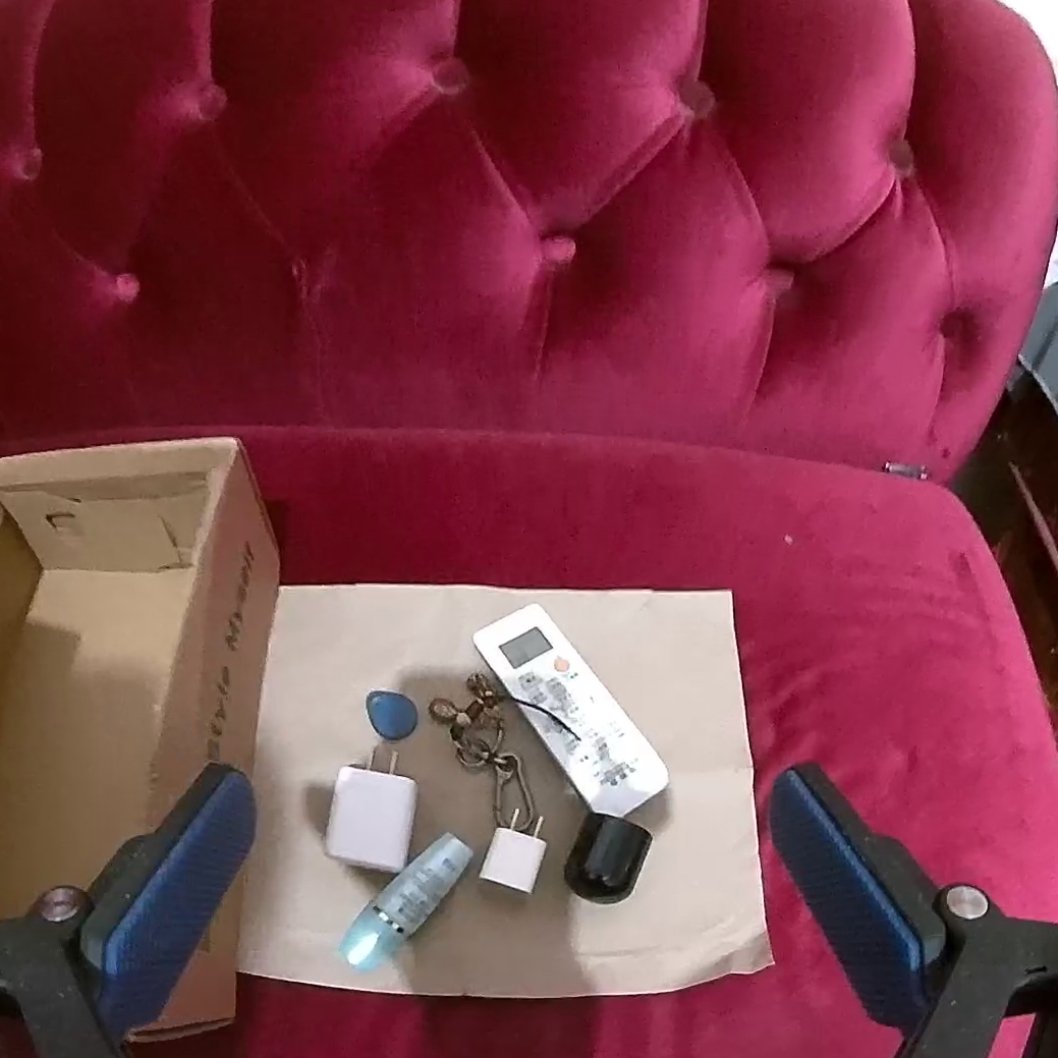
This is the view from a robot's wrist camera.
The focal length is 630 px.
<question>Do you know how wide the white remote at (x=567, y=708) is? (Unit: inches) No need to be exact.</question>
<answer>Something like 2in.</answer>
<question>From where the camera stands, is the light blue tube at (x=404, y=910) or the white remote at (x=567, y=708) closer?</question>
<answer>The light blue tube.</answer>
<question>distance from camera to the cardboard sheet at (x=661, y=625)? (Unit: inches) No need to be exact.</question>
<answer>Somewhere near 15in.</answer>
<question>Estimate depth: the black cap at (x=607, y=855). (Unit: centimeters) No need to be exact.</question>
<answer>29cm, roughly.</answer>
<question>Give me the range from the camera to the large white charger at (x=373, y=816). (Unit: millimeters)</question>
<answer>The large white charger at (x=373, y=816) sits about 304mm away.</answer>
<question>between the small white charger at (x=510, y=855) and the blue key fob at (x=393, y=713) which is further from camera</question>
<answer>I'd go with the blue key fob.</answer>
